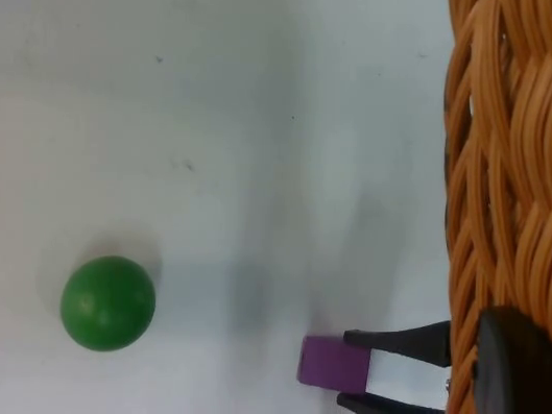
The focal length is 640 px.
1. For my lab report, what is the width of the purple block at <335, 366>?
Approximately 3.0 cm.
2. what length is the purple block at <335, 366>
Approximately 4.2 cm.
